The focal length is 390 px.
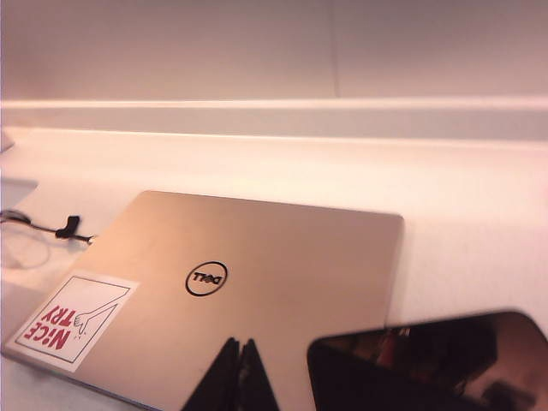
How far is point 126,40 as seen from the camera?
57.3cm

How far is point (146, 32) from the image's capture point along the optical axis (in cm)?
55.1

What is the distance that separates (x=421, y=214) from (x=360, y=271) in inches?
4.46

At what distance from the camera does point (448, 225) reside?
0.38 metres

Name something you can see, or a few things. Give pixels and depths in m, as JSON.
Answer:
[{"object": "phone", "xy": [432, 364], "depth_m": 0.273}]

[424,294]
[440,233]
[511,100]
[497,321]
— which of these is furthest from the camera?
[511,100]

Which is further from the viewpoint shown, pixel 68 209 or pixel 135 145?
pixel 135 145

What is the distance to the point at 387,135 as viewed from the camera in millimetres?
509

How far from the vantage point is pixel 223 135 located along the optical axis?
2.005 ft

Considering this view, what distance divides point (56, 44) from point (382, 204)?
575mm

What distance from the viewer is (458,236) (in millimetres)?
368

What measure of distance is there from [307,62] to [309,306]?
0.32 meters

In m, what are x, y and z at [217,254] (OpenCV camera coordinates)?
(-0.061, 0.050, 0.381)

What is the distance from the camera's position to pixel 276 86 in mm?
534

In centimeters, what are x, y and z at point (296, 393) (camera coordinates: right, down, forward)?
(1.2, 12.7, 26.3)

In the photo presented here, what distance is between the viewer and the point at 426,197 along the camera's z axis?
0.42 metres

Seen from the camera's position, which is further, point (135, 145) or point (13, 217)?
point (135, 145)

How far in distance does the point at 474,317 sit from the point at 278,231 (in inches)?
7.27
